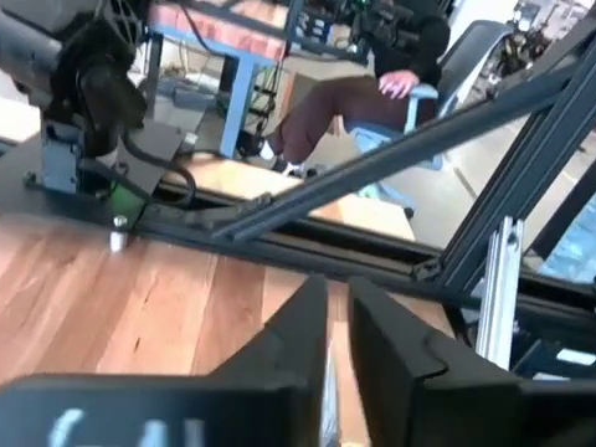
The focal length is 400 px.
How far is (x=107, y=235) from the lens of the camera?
335 millimetres

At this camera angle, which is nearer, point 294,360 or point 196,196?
point 294,360

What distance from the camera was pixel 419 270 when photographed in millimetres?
380

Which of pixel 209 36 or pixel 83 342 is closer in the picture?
pixel 83 342

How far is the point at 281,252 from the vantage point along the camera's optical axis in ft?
1.18

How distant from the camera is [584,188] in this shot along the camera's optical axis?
7.098ft

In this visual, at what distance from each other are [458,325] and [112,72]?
349 millimetres

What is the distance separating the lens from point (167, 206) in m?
0.35

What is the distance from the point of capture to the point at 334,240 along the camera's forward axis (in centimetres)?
39.8

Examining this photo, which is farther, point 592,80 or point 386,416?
point 592,80

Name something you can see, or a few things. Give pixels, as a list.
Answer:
- seated person (385, 62)

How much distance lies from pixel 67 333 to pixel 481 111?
315mm

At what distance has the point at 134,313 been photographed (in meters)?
0.28

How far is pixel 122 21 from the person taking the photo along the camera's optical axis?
0.943ft

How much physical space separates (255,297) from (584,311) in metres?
0.36

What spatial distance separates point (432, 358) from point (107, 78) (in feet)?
0.96

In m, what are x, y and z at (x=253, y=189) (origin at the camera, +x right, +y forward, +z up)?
(-0.050, 0.459, 0.038)

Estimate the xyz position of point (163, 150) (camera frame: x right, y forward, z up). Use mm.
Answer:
(-141, 425, 76)
